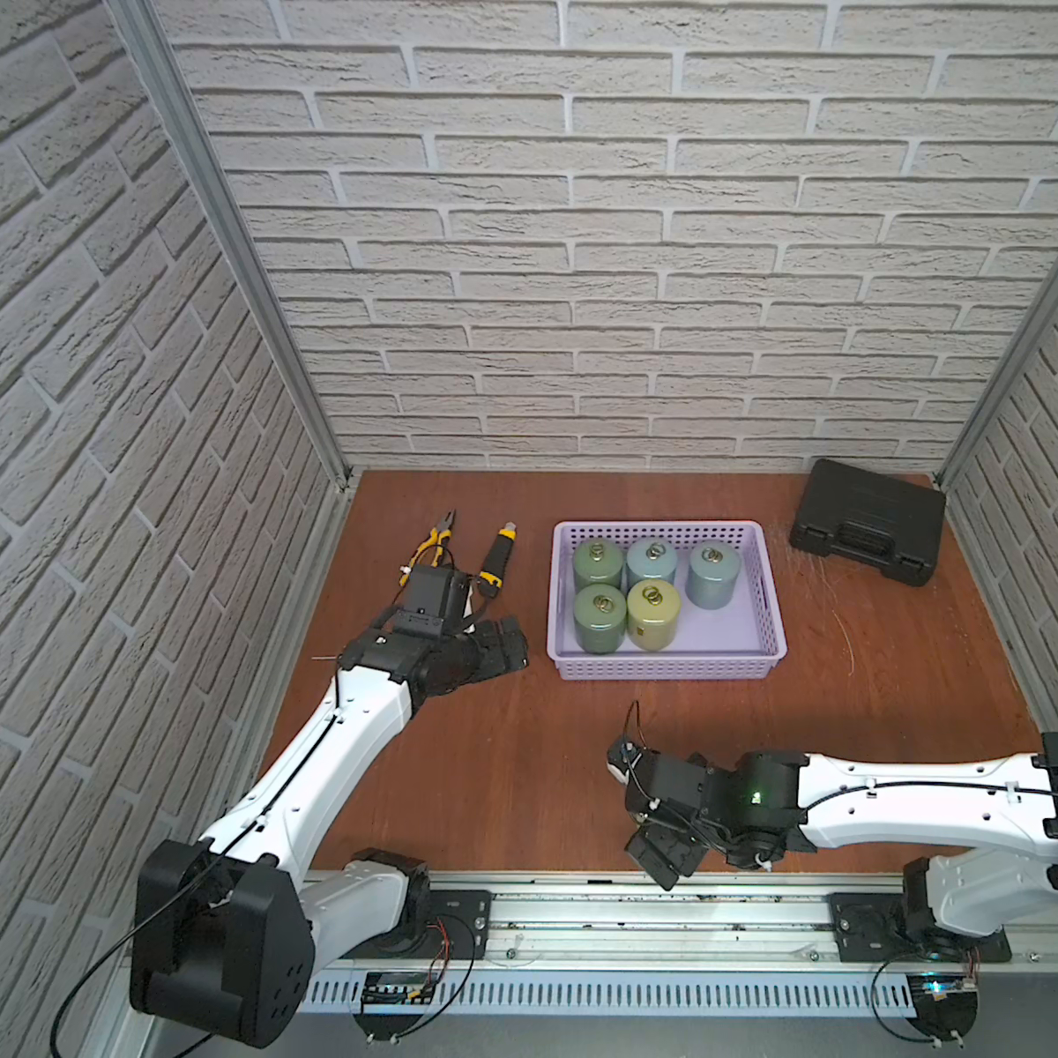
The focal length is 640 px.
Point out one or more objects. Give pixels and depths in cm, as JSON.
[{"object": "black plastic tool case", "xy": [895, 524], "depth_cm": 108.6}]
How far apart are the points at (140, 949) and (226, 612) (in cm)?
58.9
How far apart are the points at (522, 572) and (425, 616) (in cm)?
44.8
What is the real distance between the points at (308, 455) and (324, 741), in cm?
80.5
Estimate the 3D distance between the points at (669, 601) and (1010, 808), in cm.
53.8
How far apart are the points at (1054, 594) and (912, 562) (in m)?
0.204
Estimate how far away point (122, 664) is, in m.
0.715
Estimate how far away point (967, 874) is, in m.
0.596
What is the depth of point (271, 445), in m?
1.031
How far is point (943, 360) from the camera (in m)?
1.077
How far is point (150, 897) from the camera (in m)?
0.398
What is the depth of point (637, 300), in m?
0.992
